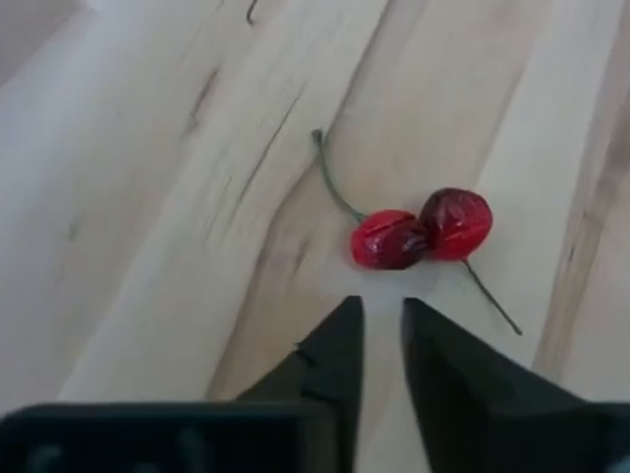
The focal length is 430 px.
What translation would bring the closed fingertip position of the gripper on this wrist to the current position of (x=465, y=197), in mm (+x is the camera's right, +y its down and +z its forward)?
(28, -32, 18)

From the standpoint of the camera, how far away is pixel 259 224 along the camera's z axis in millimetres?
133

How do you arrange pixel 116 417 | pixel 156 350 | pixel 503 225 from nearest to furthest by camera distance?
pixel 116 417 < pixel 156 350 < pixel 503 225

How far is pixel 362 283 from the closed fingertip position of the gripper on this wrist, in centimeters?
2.8

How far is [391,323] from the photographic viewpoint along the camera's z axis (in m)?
0.136

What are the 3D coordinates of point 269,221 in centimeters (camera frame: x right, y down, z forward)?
(-1.4, -0.5, 13.4)

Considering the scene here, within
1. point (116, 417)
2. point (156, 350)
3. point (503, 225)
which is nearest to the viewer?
point (116, 417)

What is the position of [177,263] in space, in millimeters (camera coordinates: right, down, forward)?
(-40, 8, 128)

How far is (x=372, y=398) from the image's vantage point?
0.132 meters

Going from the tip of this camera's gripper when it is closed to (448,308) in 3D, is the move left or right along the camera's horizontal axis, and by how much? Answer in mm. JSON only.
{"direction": "right", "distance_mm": 27}

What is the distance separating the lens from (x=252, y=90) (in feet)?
0.452

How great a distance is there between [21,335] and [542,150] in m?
0.178

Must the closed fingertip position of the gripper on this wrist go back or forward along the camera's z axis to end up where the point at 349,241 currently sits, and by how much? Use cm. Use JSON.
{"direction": "forward", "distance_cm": 2.8}

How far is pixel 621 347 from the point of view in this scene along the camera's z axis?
148mm

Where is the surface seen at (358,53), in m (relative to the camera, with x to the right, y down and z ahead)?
(0.015, -0.063, 0.145)

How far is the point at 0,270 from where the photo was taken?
121mm

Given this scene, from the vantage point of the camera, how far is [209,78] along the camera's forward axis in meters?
0.136

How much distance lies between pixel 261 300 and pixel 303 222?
2.7 centimetres

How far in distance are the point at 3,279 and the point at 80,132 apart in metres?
0.046

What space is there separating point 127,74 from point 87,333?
0.252 feet

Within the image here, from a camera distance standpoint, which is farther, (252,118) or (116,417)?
(252,118)

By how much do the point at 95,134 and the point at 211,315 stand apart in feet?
0.207

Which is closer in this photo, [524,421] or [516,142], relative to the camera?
[524,421]

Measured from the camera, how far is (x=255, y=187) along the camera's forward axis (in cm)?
13.4

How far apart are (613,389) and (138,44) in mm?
199

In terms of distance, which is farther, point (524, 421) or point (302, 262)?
point (302, 262)

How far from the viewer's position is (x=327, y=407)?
0.054 m
